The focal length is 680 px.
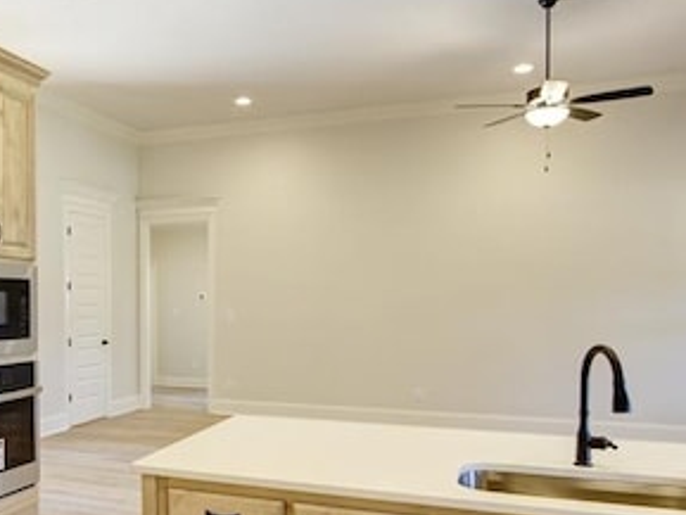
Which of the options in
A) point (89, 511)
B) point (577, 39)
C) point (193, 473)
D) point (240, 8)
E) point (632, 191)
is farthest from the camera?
point (632, 191)

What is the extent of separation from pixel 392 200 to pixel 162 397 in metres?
4.21

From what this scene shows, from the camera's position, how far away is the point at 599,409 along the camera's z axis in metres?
7.24

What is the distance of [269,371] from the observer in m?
7.78

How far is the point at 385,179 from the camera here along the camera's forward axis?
25.2 feet

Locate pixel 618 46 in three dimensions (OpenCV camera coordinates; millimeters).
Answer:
(2118, -1672, 6358)

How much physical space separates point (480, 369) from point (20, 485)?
5117 millimetres

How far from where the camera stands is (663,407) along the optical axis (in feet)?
23.2

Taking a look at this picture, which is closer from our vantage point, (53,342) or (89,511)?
(89,511)

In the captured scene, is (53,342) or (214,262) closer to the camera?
(53,342)

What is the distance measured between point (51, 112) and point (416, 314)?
433 centimetres

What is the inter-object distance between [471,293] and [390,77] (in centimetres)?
233

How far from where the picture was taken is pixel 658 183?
7.19 metres

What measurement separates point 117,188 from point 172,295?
321 centimetres

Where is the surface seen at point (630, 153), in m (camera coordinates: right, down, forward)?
(2.56, -0.93, 7.24)

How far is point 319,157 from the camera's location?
25.8 ft

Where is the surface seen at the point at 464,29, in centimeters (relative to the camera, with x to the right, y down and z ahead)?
(83, -170, 568)

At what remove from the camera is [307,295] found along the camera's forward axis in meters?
7.76

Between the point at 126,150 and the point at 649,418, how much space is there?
6191 mm

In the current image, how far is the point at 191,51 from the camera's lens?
5.67m

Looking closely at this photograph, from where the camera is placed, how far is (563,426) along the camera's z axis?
23.4ft

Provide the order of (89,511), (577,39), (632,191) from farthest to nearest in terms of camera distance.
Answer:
(632,191) > (577,39) > (89,511)

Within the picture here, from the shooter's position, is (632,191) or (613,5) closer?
(613,5)
